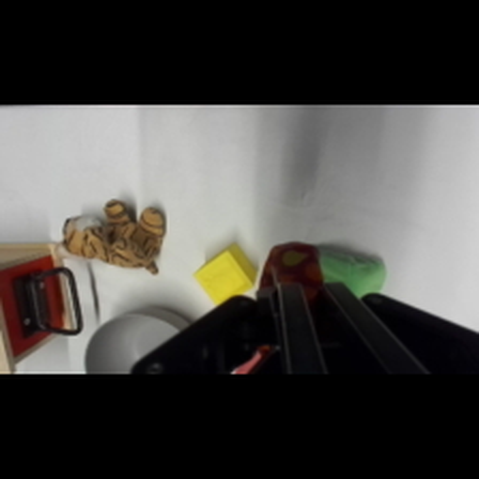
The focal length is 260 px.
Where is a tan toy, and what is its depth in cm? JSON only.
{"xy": [125, 242], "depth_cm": 29.7}
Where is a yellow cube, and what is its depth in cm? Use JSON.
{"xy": [229, 272], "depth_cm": 31.5}
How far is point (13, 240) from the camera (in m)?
0.41
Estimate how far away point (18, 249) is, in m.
0.39
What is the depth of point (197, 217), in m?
0.36
